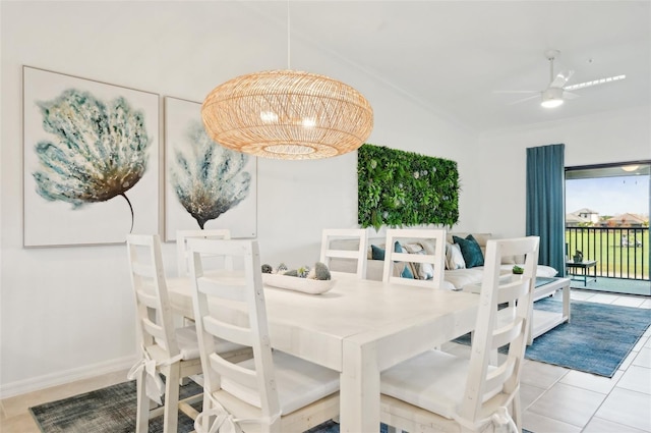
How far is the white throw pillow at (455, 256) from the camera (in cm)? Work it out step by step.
Opposite edges: (455, 243), (455, 269)
True size ≈ 33.5 cm
Size in pixels = 269 - 243 = 26 px
Focal length ≈ 390 px
Distance = focal length × true size / size in pixels = 390 × 33.5 / 26 = 502.5 cm
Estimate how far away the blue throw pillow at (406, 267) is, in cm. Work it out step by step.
Opposite edges: (398, 241), (407, 278)
True size ≈ 35.5 cm
Size in pixels = √((407 - 398)² + (278 - 241)²) = 38 px
Distance = focal length × true size / size in pixels = 390 × 35.5 / 38 = 364.3 cm
